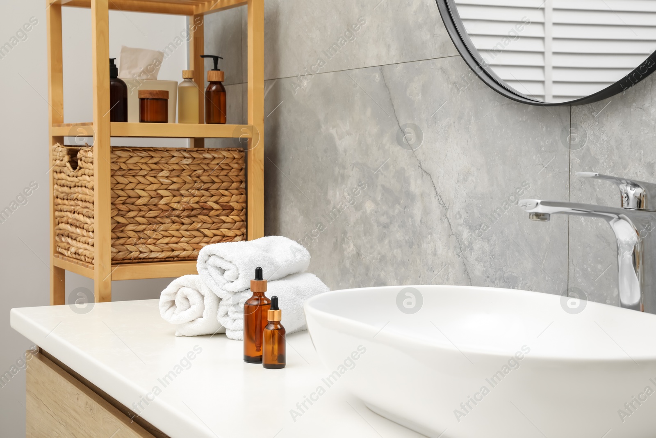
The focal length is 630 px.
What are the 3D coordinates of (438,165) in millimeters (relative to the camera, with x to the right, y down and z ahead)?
(219, -106, 1233)

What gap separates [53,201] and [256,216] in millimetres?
595

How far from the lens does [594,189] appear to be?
0.97 metres

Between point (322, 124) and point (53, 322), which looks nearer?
point (53, 322)

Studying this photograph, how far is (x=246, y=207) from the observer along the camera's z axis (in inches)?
68.0

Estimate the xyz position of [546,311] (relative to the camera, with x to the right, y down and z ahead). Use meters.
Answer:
(0.31, 0.13, 0.89)

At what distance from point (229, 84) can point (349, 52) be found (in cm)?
61

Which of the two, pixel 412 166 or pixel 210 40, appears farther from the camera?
pixel 210 40

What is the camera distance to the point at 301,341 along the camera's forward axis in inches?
44.4

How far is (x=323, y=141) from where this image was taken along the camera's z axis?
155 centimetres

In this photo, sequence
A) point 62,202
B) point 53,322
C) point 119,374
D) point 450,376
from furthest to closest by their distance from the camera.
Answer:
point 62,202 > point 53,322 > point 119,374 > point 450,376

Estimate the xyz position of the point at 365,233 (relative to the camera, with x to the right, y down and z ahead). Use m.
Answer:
(0.09, 0.03, 1.43)

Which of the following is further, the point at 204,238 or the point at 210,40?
the point at 210,40

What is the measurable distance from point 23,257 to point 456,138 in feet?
4.53

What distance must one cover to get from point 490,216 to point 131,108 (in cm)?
103

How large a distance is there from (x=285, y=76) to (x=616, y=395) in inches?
51.2

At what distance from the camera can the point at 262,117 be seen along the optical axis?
165 cm

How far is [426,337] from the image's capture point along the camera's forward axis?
0.93 metres

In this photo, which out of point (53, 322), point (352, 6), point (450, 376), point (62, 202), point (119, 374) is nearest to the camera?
point (450, 376)

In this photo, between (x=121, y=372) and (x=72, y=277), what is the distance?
115cm

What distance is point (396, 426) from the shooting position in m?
0.73

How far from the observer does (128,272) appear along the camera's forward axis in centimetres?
155

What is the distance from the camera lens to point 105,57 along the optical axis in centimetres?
148
